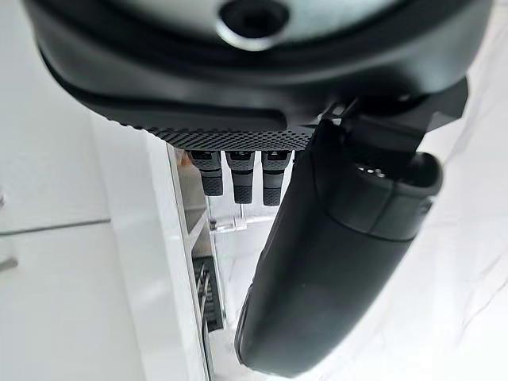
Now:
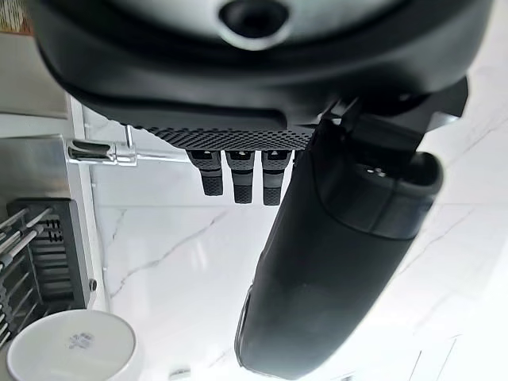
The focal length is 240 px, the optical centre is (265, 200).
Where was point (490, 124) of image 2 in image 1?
out of view
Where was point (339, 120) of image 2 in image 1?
on the gripper
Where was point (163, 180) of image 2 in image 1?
[265, 228]
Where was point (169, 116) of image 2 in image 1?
on the gripper
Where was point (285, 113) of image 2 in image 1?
on the gripper
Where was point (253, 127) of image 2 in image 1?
on the gripper
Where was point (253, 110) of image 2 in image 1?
on the gripper
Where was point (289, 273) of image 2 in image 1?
on the gripper
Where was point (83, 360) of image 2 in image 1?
hidden
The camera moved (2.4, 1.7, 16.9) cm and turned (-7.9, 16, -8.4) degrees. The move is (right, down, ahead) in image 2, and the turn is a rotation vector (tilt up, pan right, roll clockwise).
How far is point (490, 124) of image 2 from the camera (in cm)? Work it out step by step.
Match in image 1: out of view, so can't triangulate
Estimated depth ≈ 82.1 cm
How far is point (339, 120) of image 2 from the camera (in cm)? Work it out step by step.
Match in image 1: it moves with the camera, so can't triangulate
Estimated depth ≈ 6.1 cm
